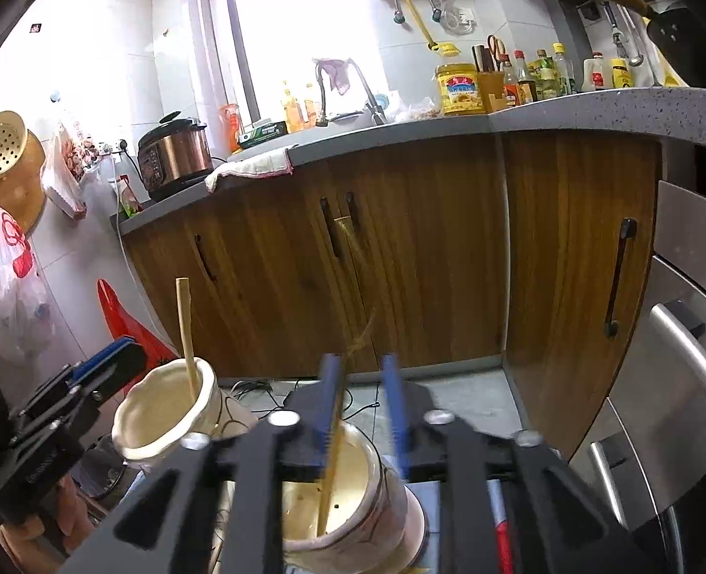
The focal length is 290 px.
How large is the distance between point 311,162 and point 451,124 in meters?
0.33

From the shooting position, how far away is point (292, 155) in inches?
23.93

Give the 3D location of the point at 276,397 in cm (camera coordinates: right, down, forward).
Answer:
(-28.8, 40.9, 99.9)

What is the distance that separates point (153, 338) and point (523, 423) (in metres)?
1.11

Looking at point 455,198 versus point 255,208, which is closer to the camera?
point 455,198

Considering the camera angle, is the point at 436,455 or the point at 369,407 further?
the point at 369,407

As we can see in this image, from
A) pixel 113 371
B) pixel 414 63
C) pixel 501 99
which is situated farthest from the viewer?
pixel 414 63

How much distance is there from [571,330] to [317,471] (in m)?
0.49

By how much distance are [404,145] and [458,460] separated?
2.135ft

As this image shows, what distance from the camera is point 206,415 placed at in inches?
4.82

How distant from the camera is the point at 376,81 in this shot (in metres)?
0.95

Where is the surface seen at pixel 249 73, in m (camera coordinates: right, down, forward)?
(-0.525, -1.071, 1.101)

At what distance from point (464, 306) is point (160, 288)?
1.00m

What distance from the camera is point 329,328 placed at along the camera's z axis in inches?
33.47

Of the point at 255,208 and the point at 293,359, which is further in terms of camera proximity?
the point at 293,359

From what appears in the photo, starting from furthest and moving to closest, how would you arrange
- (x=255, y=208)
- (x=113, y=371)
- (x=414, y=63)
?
(x=414, y=63), (x=255, y=208), (x=113, y=371)

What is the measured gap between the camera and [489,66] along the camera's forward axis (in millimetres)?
730

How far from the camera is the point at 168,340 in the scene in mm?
962

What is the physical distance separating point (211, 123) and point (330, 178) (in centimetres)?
88.8

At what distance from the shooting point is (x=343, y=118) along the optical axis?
1.03 meters

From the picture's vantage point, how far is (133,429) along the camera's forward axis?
12.4 centimetres

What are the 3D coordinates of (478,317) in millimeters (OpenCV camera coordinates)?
(361, 87, 779)

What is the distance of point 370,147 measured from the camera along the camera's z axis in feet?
1.91
